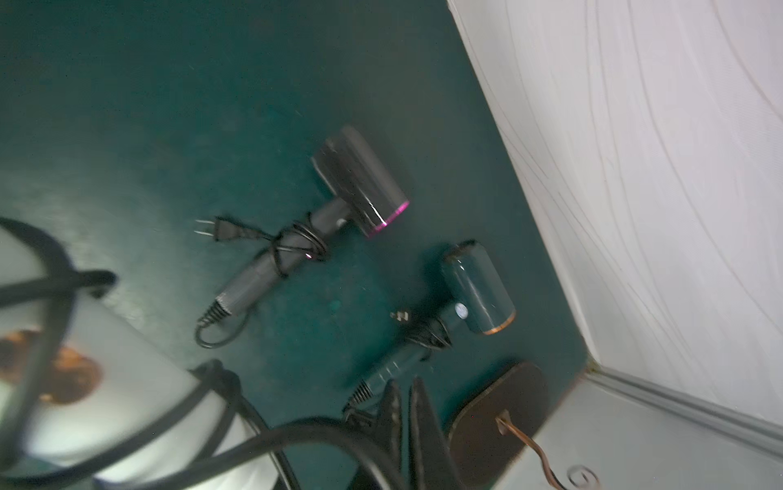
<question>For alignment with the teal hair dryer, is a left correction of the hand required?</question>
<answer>no</answer>
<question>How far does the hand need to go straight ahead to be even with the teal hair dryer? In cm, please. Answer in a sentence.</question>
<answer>Only counting the approach direction, the teal hair dryer is forward of the fingertip plane by 25.1 cm.</answer>
